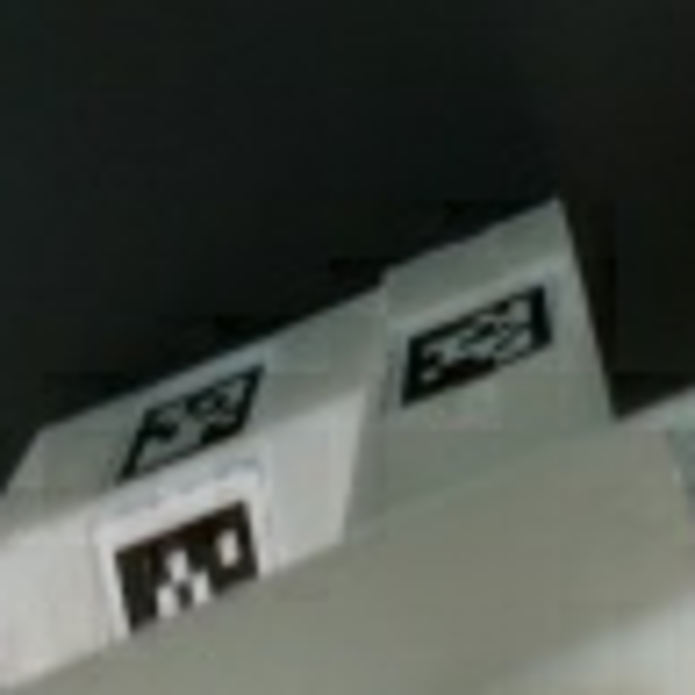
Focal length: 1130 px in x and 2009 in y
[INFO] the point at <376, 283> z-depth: 8 inches
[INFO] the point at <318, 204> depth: 7 inches
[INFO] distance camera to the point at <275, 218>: 8 inches
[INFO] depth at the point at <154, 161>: 8 inches
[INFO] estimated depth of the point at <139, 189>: 8 inches
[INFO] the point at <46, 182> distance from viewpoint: 8 inches
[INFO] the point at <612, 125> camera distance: 7 inches
